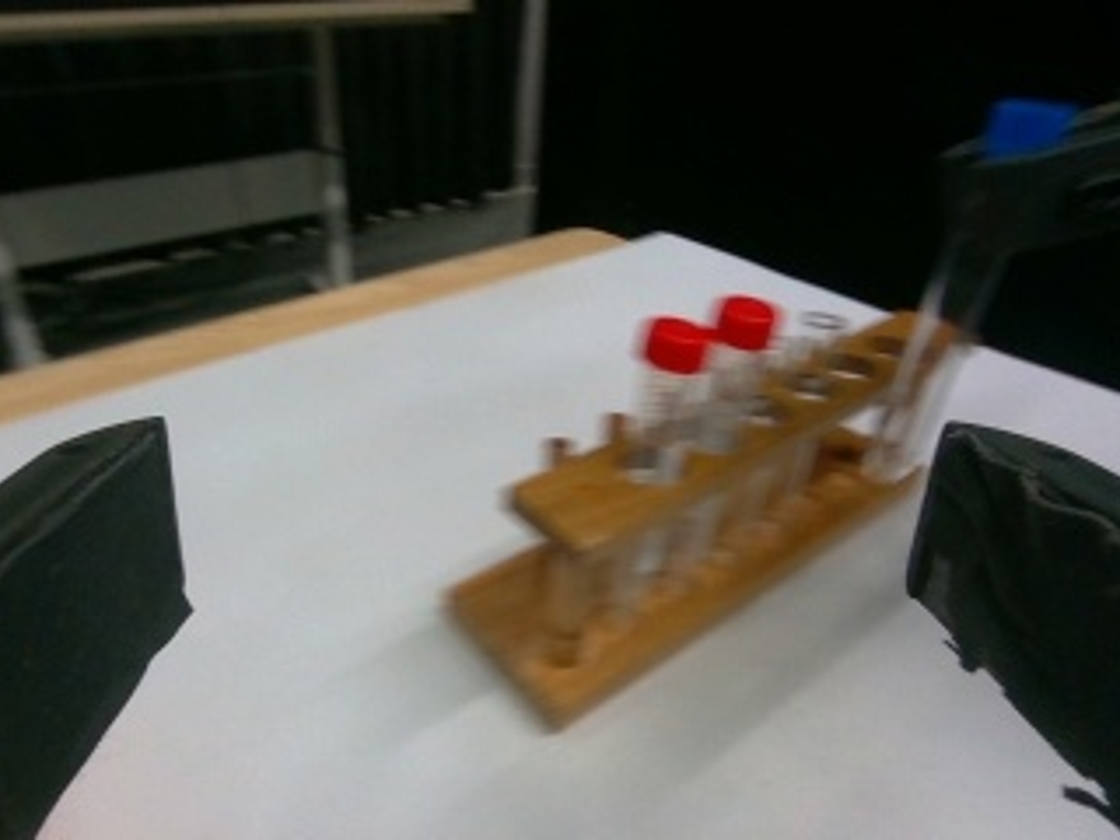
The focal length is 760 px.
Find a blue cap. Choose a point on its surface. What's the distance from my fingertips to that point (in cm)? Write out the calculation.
Where the fingertips would meet: at (537, 472), depth ≈ 11.4 cm
Blue cap: at (1027, 120), depth ≈ 19.2 cm
Forward = object depth − fingertip depth = 19.2 − 11.4 = 7.8 cm
Right of the fingertips ≈ 13.2 cm
Down from the fingertips ≈ -8.4 cm
Distance = √(forward² + right² + down²) = √(7.8² + 13.2² + (-8.4)²) = 17.5 cm
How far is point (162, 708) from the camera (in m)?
0.264
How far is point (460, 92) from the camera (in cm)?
248.7
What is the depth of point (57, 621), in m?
0.067
